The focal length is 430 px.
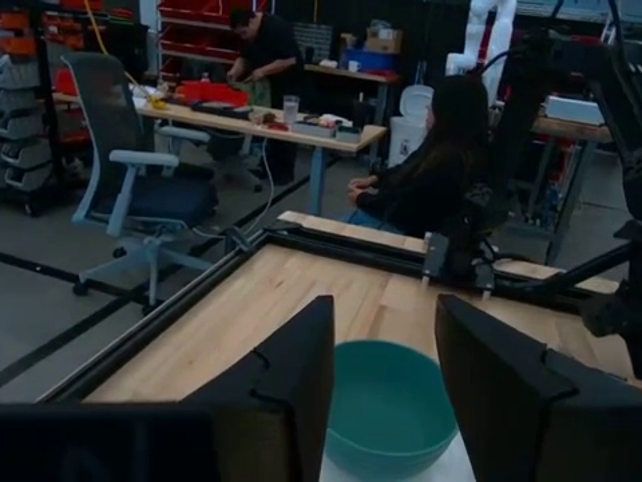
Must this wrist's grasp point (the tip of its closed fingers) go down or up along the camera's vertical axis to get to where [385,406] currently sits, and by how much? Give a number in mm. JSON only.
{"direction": "down", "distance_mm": 156}

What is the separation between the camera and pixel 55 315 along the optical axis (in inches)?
81.85

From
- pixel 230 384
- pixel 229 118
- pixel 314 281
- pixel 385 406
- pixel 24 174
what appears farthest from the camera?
pixel 24 174

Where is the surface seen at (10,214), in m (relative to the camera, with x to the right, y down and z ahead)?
(-2.102, -0.177, 3.053)

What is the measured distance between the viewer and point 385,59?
14.860 feet

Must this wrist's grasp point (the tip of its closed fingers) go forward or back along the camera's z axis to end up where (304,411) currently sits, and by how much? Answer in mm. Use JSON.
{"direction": "back", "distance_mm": 41}

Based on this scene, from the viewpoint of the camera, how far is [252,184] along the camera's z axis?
3854mm

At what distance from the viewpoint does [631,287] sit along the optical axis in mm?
514

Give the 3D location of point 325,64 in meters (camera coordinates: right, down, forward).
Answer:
(0.055, -1.840, 4.541)

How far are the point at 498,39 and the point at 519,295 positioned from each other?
211.9 centimetres

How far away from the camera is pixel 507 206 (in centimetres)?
69.3

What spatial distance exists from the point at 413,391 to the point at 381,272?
0.361 meters

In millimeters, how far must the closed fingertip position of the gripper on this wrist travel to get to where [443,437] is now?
336

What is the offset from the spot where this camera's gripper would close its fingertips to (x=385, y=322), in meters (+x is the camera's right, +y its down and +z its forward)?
(0.081, 0.102, 0.540)

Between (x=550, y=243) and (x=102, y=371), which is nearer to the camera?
(x=102, y=371)

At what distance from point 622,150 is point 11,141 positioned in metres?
3.553

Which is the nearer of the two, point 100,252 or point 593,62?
point 593,62

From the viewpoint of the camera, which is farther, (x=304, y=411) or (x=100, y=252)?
(x=100, y=252)

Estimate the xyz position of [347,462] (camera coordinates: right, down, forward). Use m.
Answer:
(0.022, 0.184, 0.355)

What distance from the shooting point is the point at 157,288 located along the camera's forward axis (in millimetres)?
2284

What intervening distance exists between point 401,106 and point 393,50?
0.627m

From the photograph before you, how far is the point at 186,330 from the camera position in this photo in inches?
23.36

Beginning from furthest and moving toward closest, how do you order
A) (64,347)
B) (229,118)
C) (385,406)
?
1. (229,118)
2. (64,347)
3. (385,406)

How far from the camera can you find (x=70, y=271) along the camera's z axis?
2455 millimetres

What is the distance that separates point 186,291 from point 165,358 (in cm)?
13.6

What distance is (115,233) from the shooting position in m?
1.978

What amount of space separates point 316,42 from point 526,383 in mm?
5133
